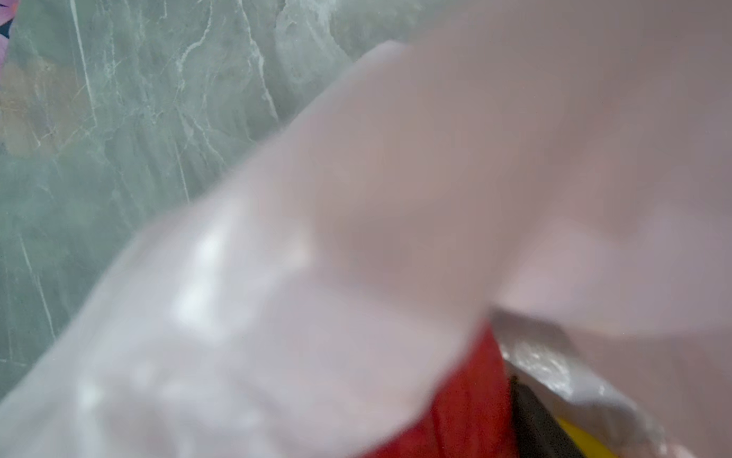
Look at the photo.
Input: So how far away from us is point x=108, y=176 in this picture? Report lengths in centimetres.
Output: 24.1 centimetres
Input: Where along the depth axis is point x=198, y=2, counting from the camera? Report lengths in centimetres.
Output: 20.6 centimetres
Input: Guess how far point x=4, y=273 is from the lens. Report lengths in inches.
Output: 11.7 inches
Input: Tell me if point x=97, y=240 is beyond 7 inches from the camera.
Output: Yes
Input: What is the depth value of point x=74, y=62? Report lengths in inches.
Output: 10.2 inches
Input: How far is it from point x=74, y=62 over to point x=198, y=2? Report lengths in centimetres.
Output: 12.3 centimetres
